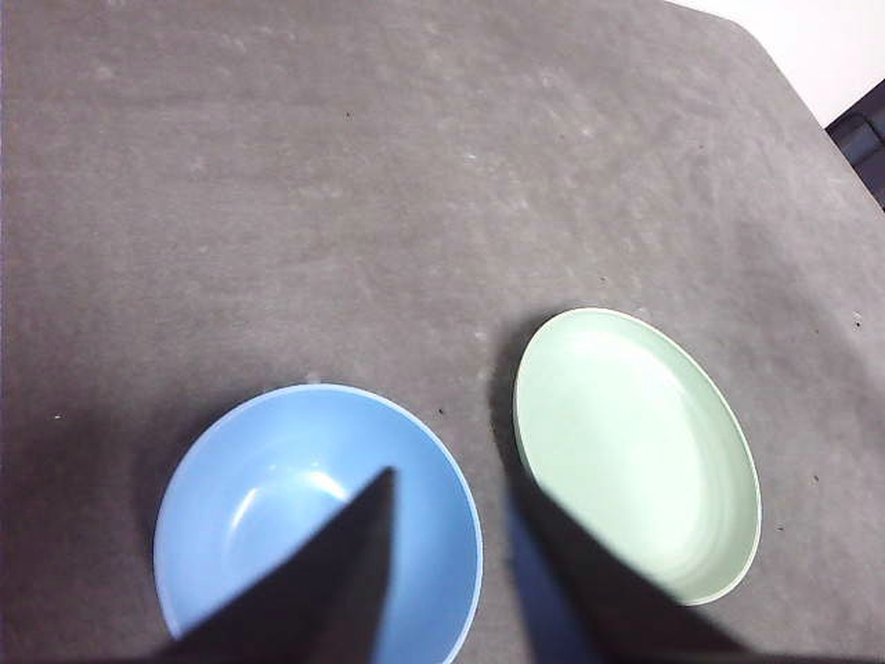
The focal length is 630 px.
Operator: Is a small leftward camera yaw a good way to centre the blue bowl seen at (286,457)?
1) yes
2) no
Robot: 1)
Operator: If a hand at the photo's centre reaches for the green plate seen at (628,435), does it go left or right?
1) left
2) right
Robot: 2)
